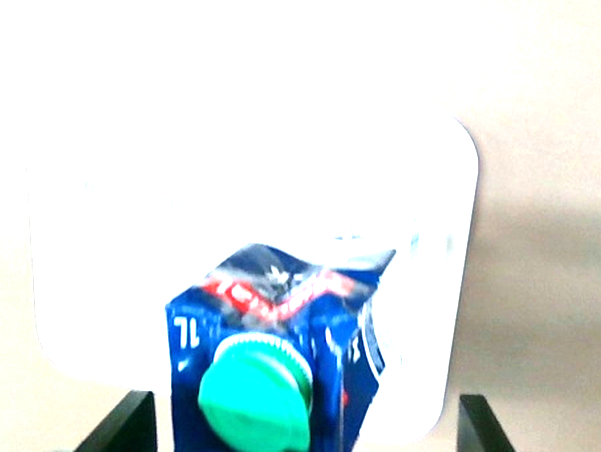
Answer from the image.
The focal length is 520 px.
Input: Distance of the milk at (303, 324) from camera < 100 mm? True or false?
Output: False
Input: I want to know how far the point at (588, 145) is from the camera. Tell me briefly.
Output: 282 mm or so.
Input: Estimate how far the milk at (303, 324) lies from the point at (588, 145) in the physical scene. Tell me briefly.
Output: approx 224 mm
